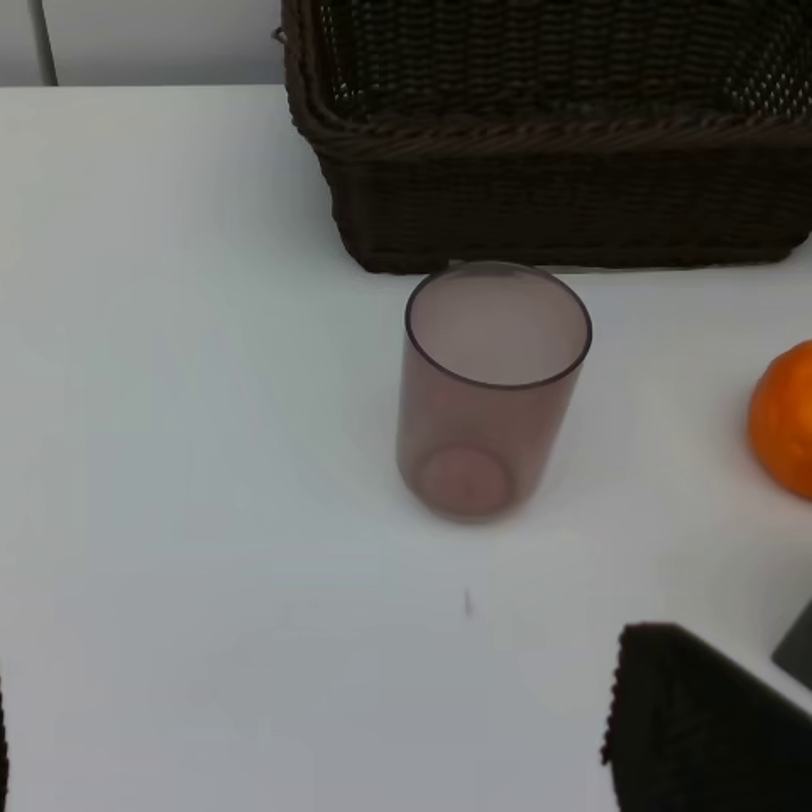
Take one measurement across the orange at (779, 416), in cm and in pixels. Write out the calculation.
Actual size ≈ 5.4 cm
Opposite edges: (779, 357), (779, 482)
Size in the image = 482 - 357 = 125 px
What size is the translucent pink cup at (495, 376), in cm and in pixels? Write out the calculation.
Actual size ≈ 10.5 cm
Opposite edges: (485, 518), (503, 263)
Size in the image = √((503 - 485)² + (518 - 263)²) = 256 px
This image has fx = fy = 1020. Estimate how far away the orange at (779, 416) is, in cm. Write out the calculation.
Depth = focal length · actual size / size in the image = 1020 · 5.4 / 125 = 44.1 cm
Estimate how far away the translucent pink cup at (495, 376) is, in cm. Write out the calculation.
Depth = focal length · actual size / size in the image = 1020 · 10.5 / 256 = 41.8 cm
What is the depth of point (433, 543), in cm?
43.1
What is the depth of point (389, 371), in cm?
49.4
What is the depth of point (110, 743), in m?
0.376
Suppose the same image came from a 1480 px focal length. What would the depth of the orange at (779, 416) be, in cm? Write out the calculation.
Depth = focal length · actual size / size in the image = 1480 · 5.4 / 125 = 63.9 cm
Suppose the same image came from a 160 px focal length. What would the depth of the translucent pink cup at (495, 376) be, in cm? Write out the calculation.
Depth = focal length · actual size / size in the image = 160 · 10.5 / 256 = 6.6 cm
